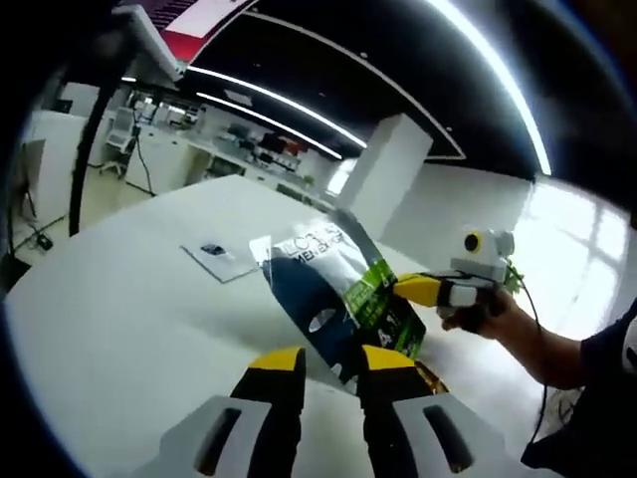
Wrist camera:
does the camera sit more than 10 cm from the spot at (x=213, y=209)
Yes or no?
Yes.
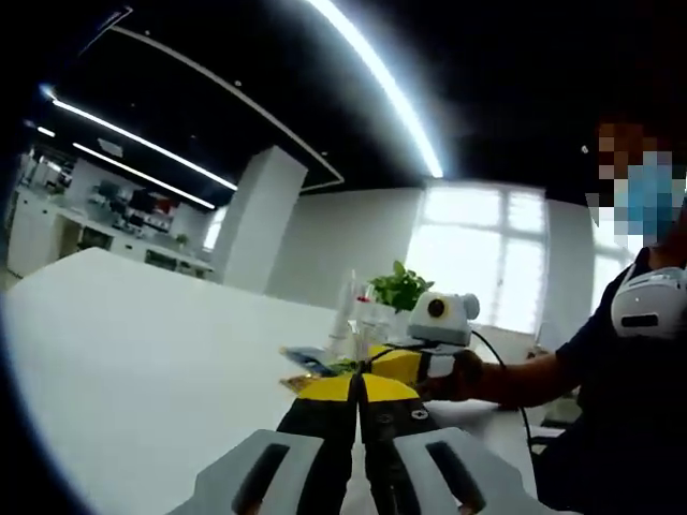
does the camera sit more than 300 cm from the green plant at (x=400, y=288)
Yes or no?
No.
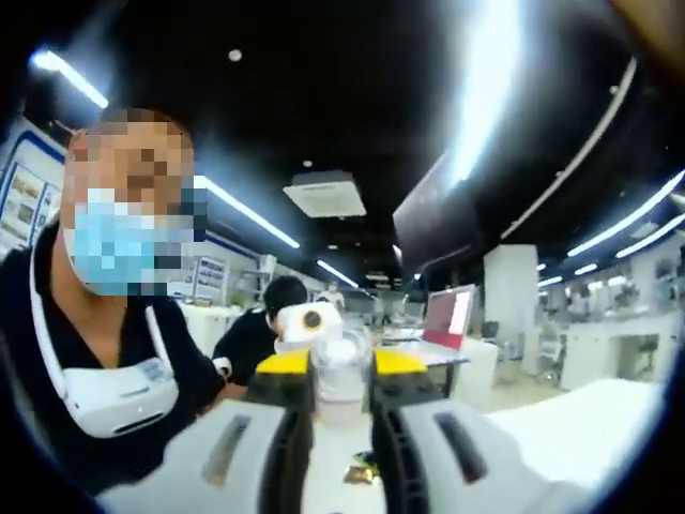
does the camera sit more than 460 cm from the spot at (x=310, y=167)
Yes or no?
No.
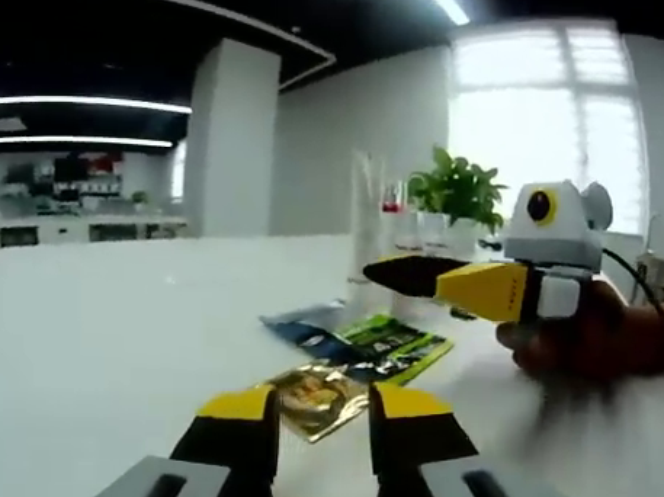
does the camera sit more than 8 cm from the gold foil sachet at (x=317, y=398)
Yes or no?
Yes.
